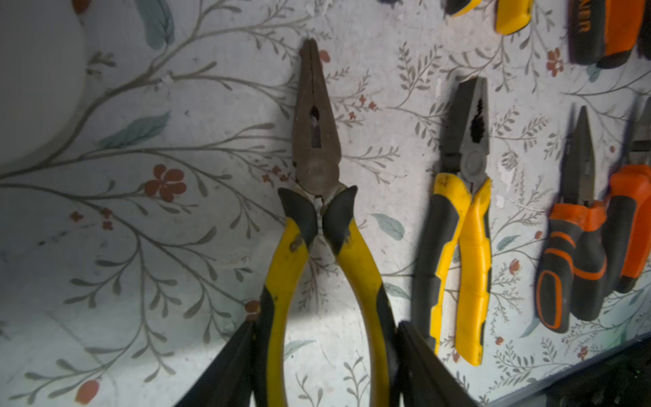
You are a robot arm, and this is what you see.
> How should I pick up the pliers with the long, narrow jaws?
Grip them by the yellow and black handles and keep the pointed tip facing away from you.
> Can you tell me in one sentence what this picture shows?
Several pairs of pliers with colourful handles lie on a pale surface with a floral pattern, while black gripper fingers reach in from the bottom edge.
> please estimate depth for the yellow long-nosed pliers at (317, 165)
Reply in plain English.
About 9.2 centimetres.
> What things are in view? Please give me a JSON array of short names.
["yellow and black long-nosed pliers", "yellow and black flat-nosed pliers", "orange and black pliers", "floral-patterned surface", "black gripper fingers", "pale rounded object"]
